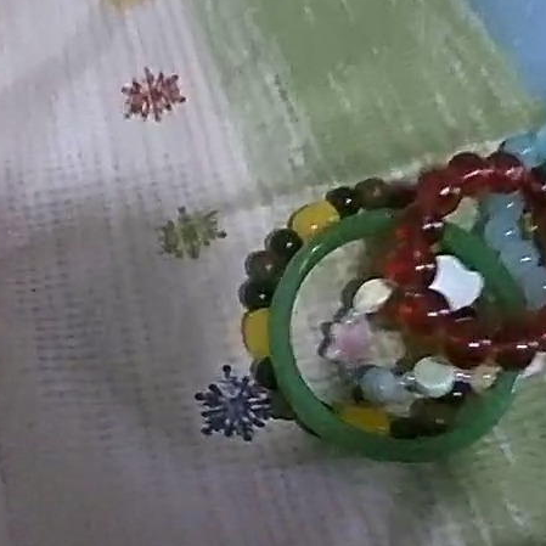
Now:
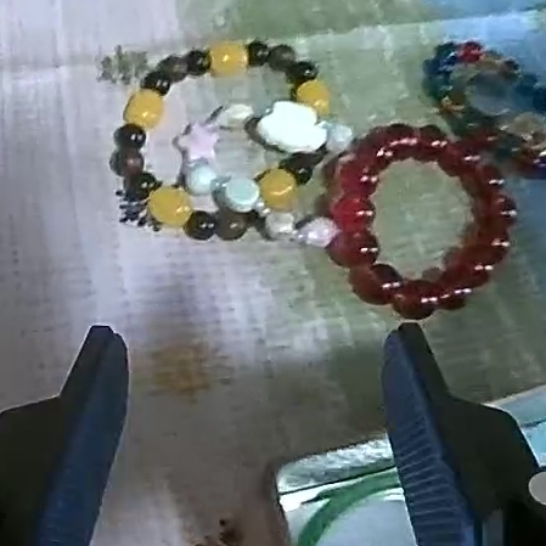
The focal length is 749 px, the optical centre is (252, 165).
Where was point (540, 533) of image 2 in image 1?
on the gripper
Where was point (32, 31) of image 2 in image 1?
[78, 200]
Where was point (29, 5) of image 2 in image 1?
[71, 167]
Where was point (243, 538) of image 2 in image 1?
out of view
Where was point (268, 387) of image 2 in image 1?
out of view
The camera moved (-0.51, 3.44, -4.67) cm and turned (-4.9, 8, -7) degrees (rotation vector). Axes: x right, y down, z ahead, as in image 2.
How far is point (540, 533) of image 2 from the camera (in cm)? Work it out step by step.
In image 1: it moves with the camera, so can't triangulate
Estimated depth ≈ 7.0 cm
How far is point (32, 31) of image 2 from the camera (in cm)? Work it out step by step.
In image 1: (78, 200)
Lens distortion: too large to triangulate
Estimated depth ≈ 27.8 cm
